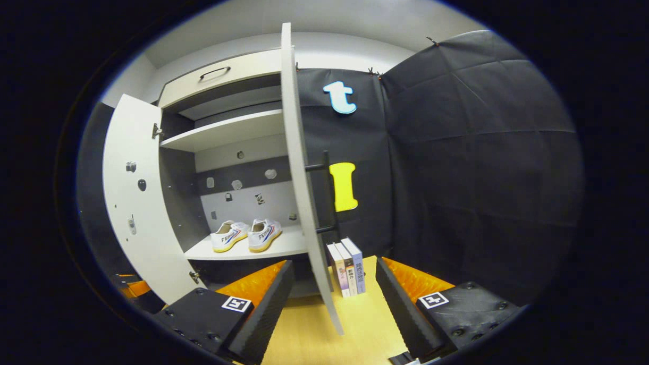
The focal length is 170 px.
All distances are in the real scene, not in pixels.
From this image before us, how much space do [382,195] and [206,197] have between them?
101.8cm

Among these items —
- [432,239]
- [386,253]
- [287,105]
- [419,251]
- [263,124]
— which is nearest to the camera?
[287,105]

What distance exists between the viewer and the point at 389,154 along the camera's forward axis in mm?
1052

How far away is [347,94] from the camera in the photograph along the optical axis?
971 millimetres

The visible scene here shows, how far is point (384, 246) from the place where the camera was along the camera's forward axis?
1.09m

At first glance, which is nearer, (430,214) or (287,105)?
(287,105)

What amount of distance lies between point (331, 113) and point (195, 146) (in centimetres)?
77.7

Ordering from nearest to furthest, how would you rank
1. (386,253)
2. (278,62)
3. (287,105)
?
1. (287,105)
2. (278,62)
3. (386,253)

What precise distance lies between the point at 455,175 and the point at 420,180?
9.69 inches

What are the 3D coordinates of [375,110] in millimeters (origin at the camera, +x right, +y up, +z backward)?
(342, 562, -1020)

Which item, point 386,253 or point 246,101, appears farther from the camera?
point 386,253

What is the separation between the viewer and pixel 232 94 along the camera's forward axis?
49.8cm

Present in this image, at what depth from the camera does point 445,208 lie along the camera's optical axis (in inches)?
26.06

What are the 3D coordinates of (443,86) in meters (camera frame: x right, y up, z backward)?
(0.543, 0.515, -0.508)

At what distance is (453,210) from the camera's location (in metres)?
0.61

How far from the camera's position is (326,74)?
94.2 centimetres

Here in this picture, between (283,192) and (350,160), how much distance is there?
0.48 meters

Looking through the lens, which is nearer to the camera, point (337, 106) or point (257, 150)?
point (257, 150)

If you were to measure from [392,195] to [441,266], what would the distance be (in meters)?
0.62

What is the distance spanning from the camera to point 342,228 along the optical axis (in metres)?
0.99

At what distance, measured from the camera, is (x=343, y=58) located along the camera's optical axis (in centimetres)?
96.8

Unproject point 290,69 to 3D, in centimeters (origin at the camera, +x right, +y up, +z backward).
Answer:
(-4.9, 17.9, -18.2)

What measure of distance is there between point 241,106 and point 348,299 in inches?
40.67
